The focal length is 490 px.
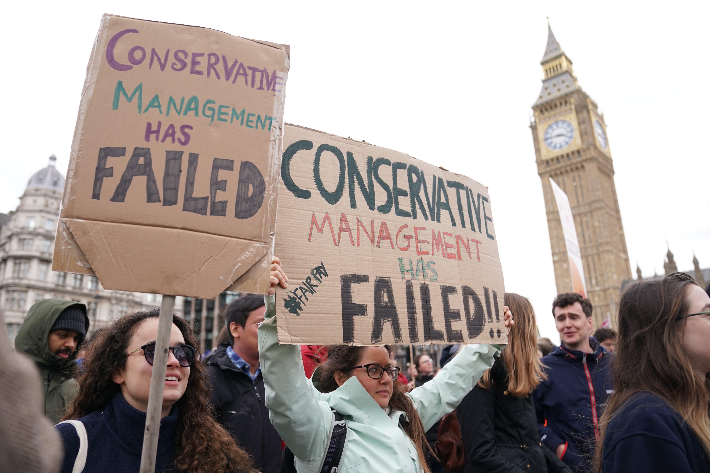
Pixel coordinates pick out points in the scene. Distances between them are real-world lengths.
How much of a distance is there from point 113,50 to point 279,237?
994mm

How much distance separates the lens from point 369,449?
2250 mm

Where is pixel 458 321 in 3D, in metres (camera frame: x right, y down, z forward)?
(0.58, 0.47, 2.72)

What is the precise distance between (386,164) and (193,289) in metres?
1.38

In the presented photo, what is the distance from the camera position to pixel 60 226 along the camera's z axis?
1650mm

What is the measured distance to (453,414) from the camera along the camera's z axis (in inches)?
137

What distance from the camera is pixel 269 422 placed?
10.2 feet

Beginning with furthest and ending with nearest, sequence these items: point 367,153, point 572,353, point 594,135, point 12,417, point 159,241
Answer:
point 594,135 → point 572,353 → point 367,153 → point 159,241 → point 12,417

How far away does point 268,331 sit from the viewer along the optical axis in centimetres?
205

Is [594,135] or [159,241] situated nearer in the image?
[159,241]

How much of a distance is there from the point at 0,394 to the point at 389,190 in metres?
2.15

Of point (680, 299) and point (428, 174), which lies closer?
point (680, 299)

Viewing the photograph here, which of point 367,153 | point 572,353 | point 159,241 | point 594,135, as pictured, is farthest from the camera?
point 594,135

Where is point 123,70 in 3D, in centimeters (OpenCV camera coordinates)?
(-91, -65, 192)

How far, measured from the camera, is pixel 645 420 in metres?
1.69

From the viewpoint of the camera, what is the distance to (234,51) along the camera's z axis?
6.82 ft

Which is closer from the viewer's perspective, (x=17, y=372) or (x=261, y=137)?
(x=17, y=372)

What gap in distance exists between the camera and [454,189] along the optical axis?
3.11m

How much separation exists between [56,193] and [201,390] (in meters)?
57.1

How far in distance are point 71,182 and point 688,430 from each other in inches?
92.0

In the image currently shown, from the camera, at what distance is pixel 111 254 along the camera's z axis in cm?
170

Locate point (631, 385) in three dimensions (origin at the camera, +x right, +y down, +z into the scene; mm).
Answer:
(1087, 586, 1921)

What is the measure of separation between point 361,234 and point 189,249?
940 mm
